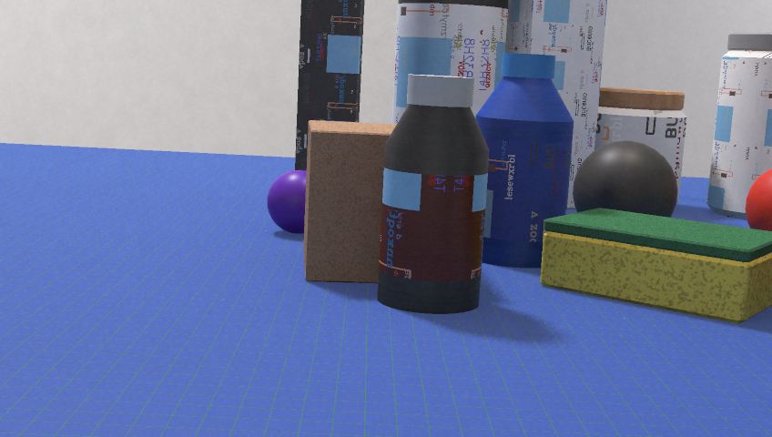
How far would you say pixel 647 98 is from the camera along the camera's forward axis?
79.1cm

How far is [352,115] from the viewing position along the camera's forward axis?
0.728 metres

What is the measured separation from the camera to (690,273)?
46.6 cm

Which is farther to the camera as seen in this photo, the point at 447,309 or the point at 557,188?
the point at 557,188

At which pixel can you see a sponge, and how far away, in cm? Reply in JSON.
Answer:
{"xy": [660, 262], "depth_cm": 47.4}

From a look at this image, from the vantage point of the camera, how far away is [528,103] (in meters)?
0.550

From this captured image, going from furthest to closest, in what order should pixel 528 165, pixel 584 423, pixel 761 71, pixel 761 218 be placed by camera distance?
pixel 761 71 > pixel 761 218 > pixel 528 165 > pixel 584 423

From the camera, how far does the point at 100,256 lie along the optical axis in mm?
532

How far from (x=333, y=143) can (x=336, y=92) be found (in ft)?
0.806

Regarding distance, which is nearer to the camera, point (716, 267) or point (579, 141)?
point (716, 267)

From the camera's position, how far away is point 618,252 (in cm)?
48.6

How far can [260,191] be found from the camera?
2.663ft

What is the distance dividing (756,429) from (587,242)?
184 mm

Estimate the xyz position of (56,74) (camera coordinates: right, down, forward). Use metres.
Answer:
(-1.017, -0.446, 3.091)

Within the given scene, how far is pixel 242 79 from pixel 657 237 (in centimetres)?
315.4

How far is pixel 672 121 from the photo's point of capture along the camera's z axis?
31.35 inches

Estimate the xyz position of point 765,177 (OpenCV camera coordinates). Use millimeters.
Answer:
(245, -27, 646)

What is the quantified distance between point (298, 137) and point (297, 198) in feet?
0.437

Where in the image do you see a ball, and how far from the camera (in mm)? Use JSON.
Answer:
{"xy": [626, 180], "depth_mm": 622}
